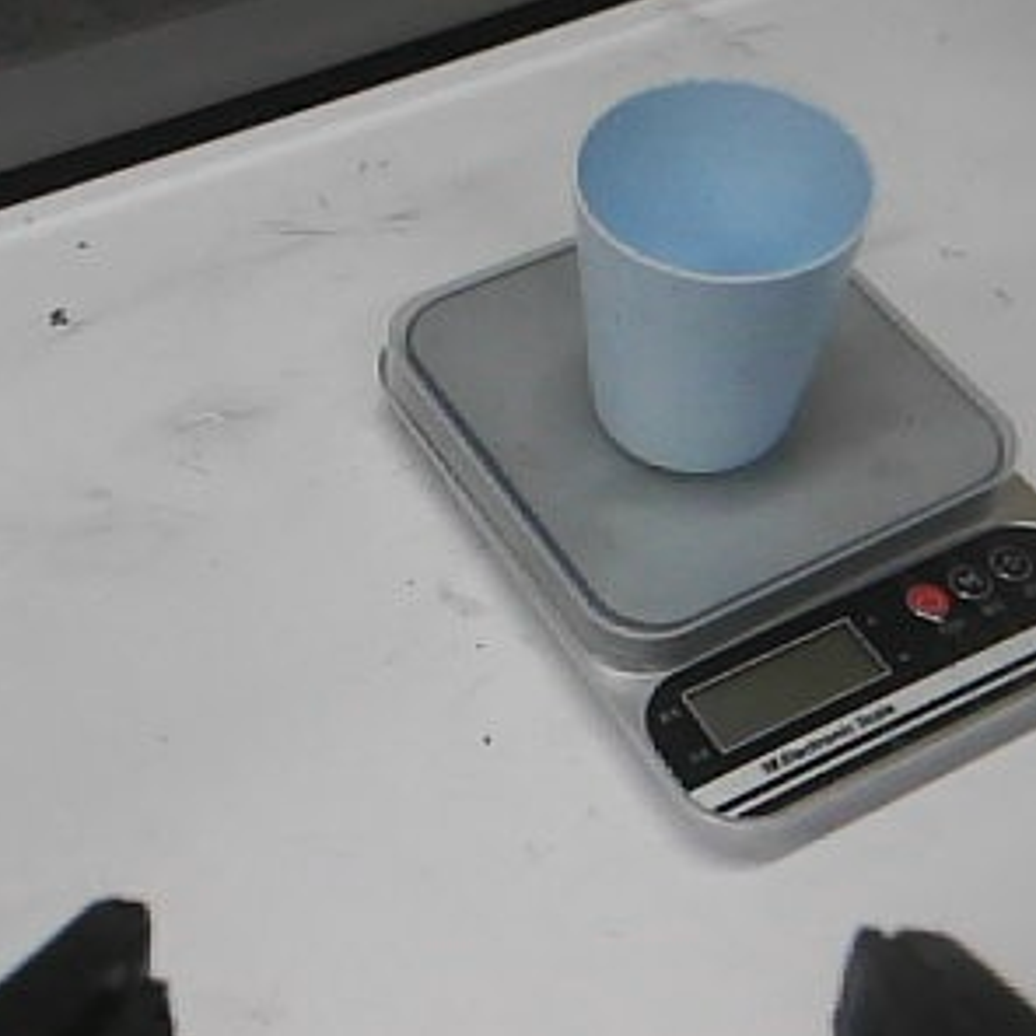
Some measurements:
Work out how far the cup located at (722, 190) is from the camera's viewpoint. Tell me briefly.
The cup located at (722, 190) sits 46.2 cm from the camera.
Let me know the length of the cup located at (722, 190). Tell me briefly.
End to end, the cup located at (722, 190) spans about 10.1 cm.
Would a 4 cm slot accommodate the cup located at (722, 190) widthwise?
No
